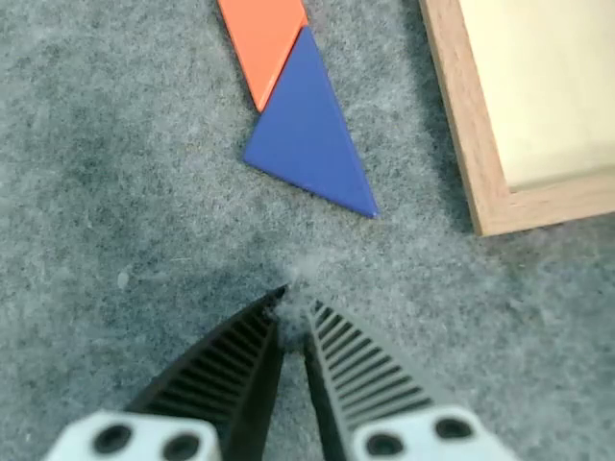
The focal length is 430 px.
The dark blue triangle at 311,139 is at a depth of 137 millimetres.
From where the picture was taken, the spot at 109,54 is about 168 millimetres away.
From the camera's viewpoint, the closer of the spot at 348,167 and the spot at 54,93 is the spot at 348,167.
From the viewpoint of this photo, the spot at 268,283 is 143 millimetres away.
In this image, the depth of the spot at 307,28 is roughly 142 millimetres.
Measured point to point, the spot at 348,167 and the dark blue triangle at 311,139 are 15 millimetres apart.
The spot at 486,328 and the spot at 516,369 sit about 14 millimetres from each other.
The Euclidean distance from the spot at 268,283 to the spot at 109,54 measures 109 millimetres.
